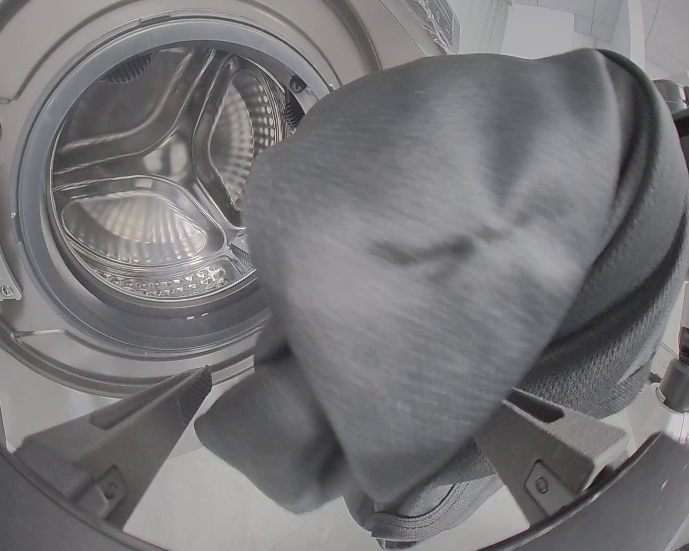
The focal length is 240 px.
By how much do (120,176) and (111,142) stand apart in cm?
6.2

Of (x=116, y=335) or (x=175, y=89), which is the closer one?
(x=116, y=335)

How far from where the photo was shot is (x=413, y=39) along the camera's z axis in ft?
0.685

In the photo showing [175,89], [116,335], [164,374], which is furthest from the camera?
[175,89]

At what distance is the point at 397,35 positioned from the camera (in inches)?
7.58

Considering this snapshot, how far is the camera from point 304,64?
15.9cm

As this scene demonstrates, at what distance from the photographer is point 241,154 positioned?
1.462 feet

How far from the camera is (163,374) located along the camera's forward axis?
0.233 m

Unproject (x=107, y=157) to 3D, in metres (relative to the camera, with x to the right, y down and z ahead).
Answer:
(-0.385, -0.183, 0.257)

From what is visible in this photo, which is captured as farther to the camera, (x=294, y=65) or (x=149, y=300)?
(x=149, y=300)

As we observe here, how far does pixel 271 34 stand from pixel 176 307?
0.319 m

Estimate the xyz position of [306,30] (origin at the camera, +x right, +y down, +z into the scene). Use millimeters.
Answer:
(-28, -209, 145)

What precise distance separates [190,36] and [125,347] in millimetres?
273

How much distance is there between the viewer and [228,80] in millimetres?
339

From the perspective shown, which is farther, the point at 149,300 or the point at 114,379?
the point at 149,300

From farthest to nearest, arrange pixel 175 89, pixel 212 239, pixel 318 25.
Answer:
pixel 212 239, pixel 175 89, pixel 318 25

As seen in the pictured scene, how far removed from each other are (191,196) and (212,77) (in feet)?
0.761

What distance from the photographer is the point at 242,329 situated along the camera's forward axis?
11.35 inches

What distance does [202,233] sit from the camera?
0.477 metres

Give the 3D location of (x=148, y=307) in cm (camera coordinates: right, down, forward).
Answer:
(-23.4, 4.6, 24.1)

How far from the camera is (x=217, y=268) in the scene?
0.509 m

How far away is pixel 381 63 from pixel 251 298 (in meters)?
0.337

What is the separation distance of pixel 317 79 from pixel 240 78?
1.084 feet
